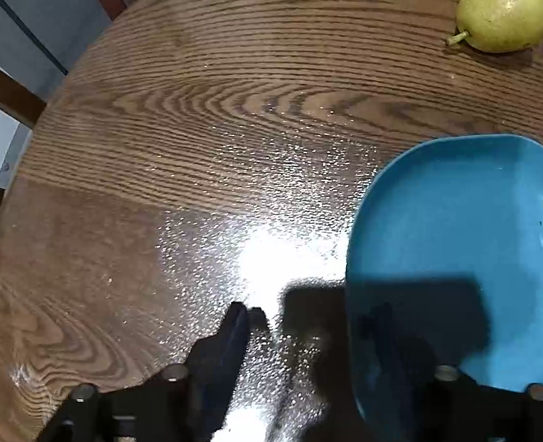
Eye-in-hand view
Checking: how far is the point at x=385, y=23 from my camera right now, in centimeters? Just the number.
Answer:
17
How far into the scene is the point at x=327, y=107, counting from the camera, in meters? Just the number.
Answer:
0.16
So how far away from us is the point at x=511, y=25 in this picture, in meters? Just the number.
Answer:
0.12
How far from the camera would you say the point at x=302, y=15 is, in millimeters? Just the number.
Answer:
183
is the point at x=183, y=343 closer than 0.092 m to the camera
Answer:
nope
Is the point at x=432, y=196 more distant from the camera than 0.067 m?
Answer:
yep
